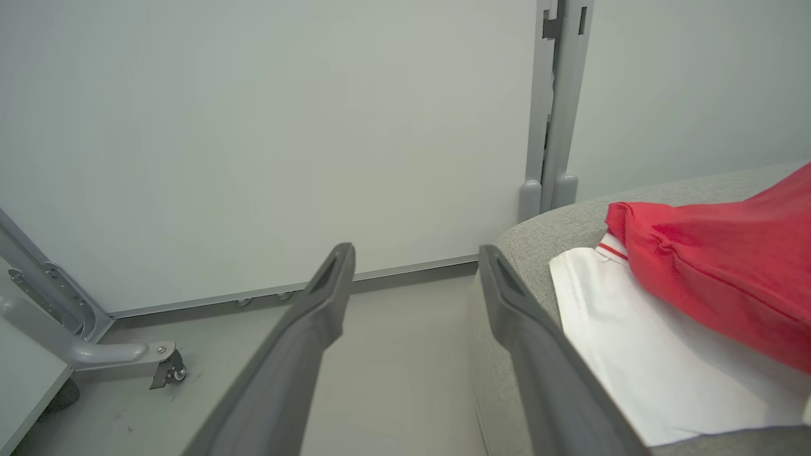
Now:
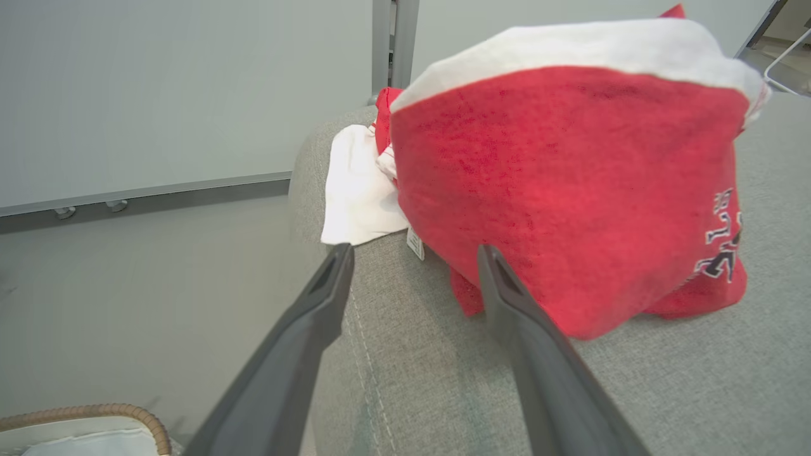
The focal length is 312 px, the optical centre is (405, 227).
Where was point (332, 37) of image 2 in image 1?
[489, 130]
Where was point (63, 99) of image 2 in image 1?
[256, 211]
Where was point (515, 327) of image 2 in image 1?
on the gripper
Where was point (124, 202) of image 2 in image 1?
[290, 292]
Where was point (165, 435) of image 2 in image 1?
out of view
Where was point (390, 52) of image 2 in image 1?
[548, 134]
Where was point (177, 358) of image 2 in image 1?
out of view
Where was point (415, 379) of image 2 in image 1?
out of view
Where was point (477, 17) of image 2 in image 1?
[651, 83]
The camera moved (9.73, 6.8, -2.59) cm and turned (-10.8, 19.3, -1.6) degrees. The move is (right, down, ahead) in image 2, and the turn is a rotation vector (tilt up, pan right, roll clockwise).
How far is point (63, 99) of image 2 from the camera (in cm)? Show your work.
In image 1: (256, 211)
Lens distortion: too large to triangulate
Depth by eye ≈ 45.7 cm
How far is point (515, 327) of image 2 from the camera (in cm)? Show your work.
In image 1: it moves with the camera, so can't triangulate
Depth by eye ≈ 7.7 cm
